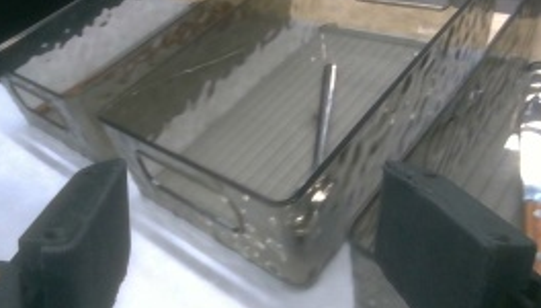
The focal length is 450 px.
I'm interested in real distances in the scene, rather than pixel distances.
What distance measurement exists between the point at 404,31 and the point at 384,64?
0.04m

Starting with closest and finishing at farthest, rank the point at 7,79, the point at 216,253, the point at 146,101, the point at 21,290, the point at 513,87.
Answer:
the point at 21,290 → the point at 216,253 → the point at 146,101 → the point at 513,87 → the point at 7,79

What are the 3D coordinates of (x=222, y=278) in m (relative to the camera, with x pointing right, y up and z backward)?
(-0.029, -0.074, -0.263)

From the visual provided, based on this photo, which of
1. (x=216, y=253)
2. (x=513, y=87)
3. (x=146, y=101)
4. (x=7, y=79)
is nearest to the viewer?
(x=216, y=253)

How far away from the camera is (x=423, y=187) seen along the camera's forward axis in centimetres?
9.2

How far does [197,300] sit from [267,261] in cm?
4.8

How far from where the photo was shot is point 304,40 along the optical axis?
17.20 inches

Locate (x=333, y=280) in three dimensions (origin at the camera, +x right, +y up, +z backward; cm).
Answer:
(3.4, -7.0, -25.3)

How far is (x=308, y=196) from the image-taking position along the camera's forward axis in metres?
0.21

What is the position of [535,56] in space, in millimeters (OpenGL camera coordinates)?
(193, 71, -354)

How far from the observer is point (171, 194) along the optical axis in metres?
0.28

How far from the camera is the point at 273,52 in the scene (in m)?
0.41

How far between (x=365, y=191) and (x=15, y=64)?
1.105 ft

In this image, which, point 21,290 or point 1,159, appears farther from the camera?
point 1,159

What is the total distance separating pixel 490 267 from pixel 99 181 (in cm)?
6.9

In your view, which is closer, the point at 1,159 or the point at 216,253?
the point at 216,253

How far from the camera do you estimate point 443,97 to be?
319mm

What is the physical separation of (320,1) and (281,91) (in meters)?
0.11

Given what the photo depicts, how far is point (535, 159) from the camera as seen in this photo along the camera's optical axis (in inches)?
11.50

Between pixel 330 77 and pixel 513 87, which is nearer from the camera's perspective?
pixel 513 87

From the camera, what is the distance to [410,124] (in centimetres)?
28.5

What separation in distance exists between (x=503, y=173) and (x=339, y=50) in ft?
0.60

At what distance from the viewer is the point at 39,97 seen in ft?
1.07
